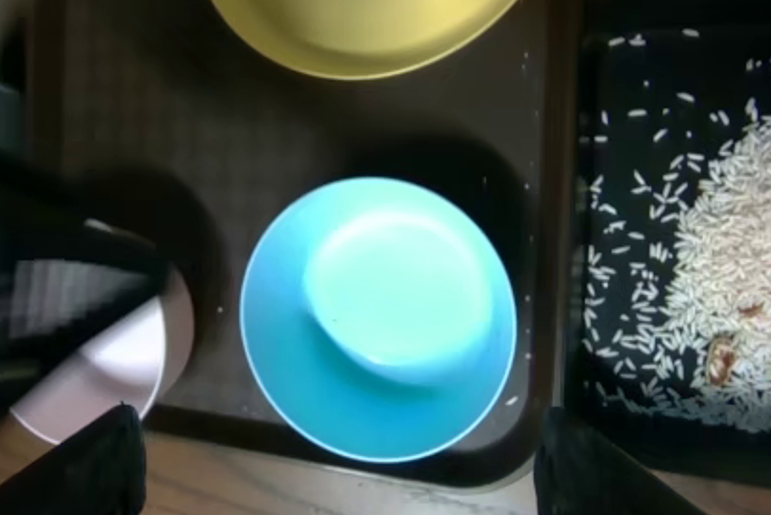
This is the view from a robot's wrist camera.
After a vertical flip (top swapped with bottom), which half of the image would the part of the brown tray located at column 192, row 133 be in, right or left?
left
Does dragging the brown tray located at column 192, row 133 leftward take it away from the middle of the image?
yes
